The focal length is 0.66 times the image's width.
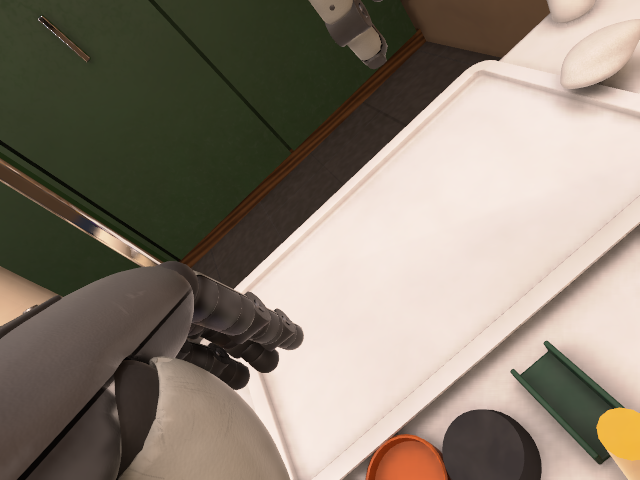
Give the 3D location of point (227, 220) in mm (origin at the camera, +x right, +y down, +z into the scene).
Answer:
(-592, -125, 2739)

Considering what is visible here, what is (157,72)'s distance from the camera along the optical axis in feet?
6.98

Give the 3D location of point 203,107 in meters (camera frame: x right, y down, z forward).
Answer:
(-0.622, -0.708, 2.288)

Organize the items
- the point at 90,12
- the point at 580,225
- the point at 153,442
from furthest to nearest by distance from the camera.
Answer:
the point at 90,12 → the point at 580,225 → the point at 153,442

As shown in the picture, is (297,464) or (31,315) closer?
(31,315)

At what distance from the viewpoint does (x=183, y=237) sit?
262.0 centimetres

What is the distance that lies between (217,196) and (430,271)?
6.884 ft

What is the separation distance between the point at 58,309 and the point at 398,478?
0.53 m

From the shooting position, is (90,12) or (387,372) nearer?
(387,372)

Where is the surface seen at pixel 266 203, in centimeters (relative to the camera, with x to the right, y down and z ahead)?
(-33.6, -22.9, 269.2)

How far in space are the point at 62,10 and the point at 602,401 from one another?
7.653ft

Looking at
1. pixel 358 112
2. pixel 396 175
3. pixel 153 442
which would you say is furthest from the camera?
pixel 358 112

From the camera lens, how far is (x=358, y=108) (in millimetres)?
2666

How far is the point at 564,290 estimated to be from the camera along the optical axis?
52.0 centimetres

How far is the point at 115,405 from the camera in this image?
0.213 feet

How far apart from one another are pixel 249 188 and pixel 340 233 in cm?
188.1

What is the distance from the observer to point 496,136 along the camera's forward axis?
0.72 meters

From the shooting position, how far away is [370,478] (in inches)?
20.42

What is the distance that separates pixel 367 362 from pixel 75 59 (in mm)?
2075

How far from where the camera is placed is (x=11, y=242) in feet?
7.46

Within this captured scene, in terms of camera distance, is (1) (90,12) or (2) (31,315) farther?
(1) (90,12)

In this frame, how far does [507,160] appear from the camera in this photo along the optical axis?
0.68 metres

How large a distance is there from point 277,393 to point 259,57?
2004mm
